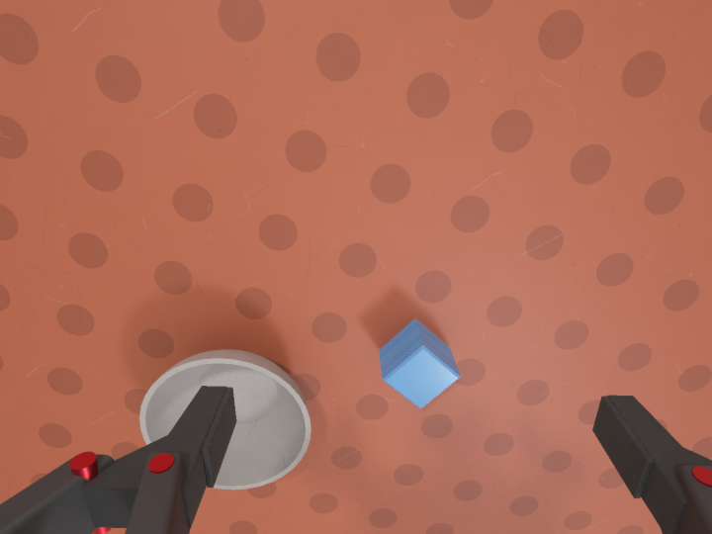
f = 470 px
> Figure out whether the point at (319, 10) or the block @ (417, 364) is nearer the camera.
point at (319, 10)
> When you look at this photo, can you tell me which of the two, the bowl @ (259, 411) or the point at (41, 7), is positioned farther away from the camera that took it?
bowl @ (259, 411)
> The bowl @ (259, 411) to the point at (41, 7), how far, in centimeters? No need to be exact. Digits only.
23
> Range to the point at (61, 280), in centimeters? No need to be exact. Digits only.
25
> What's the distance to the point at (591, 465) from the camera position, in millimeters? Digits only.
321
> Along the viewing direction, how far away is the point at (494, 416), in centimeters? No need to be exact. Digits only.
30
